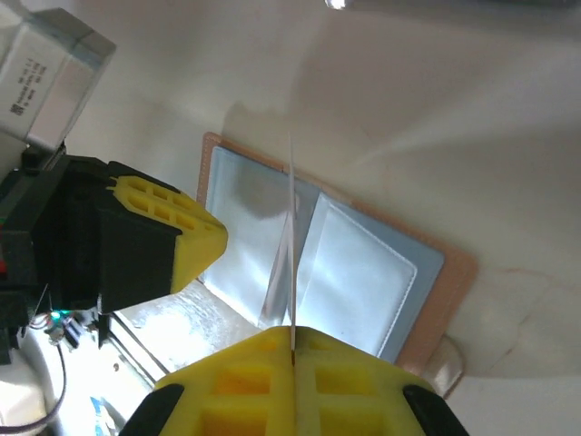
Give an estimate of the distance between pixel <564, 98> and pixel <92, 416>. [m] 0.581
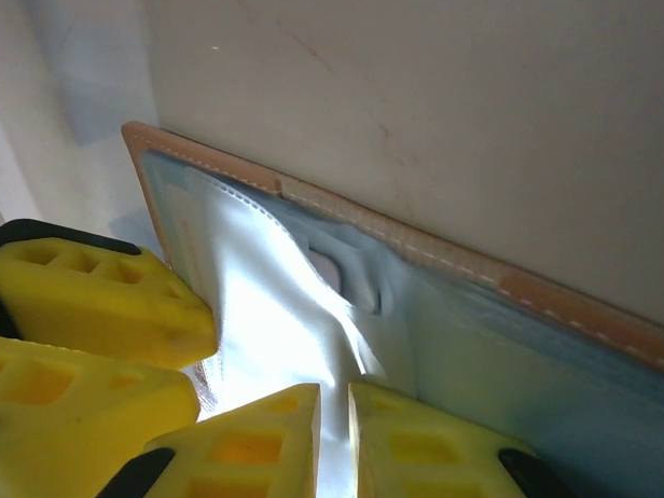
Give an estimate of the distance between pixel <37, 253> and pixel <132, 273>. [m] 0.026
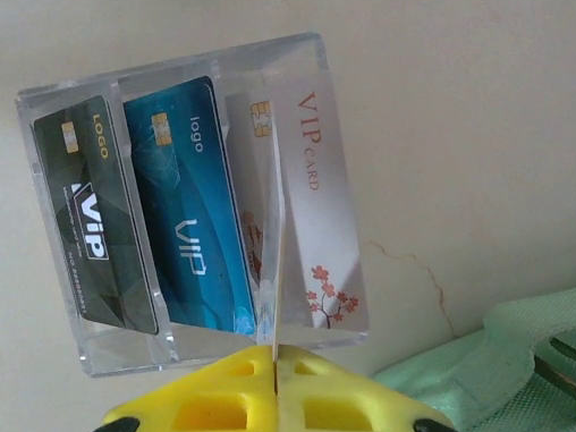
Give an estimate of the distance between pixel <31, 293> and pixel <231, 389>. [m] 0.158
